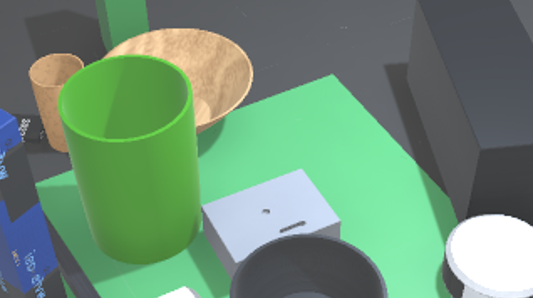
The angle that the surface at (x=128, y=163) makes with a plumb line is 0°.
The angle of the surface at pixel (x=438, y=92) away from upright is 0°.
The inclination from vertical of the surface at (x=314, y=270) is 29°.
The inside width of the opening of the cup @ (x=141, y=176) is 9.4 centimeters.
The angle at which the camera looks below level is 44°.
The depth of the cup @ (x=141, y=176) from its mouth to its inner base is 14.0 centimeters.
